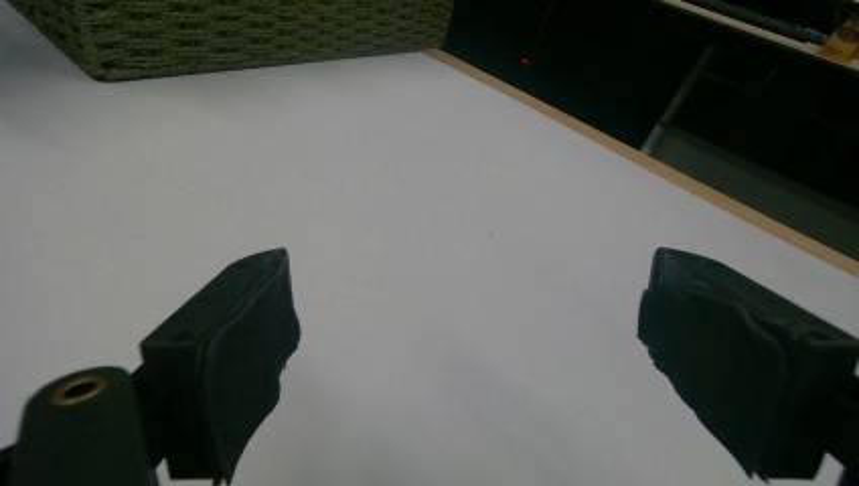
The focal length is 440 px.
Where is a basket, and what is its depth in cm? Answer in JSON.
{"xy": [132, 39], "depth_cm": 29.3}
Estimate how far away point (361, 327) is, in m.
0.193
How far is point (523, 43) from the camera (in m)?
1.759
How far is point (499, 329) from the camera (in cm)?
21.2
